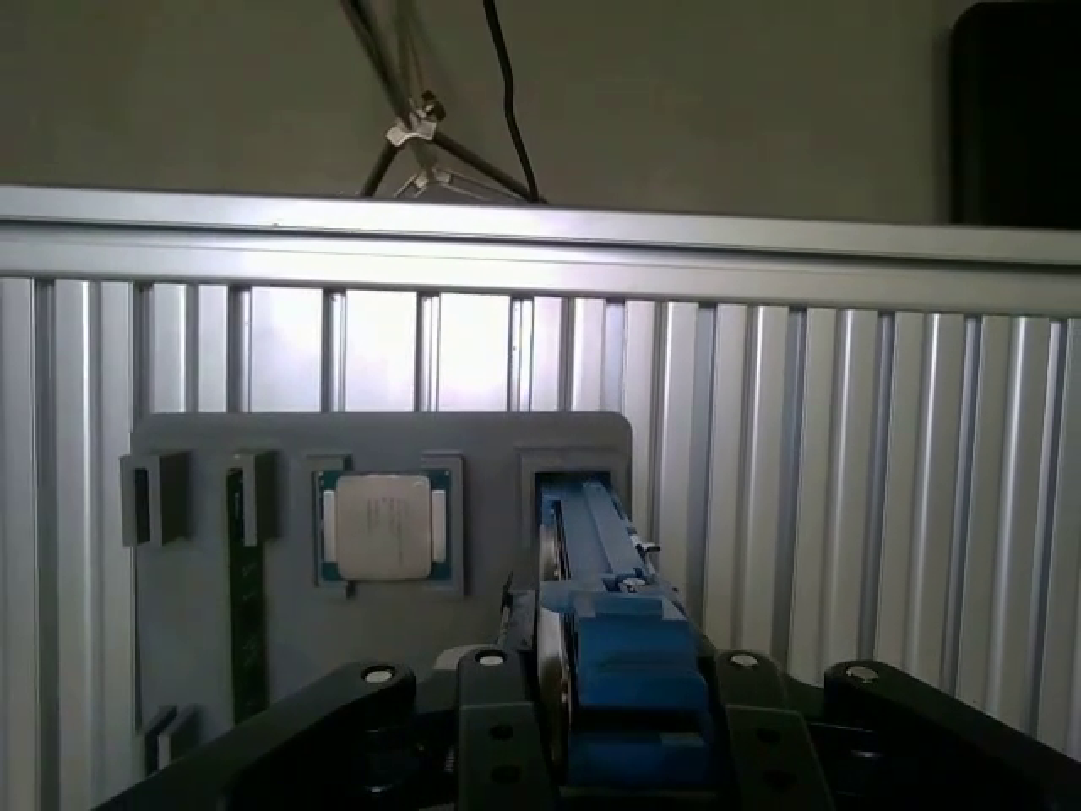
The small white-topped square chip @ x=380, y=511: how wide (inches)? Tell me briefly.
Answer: 1.5 inches
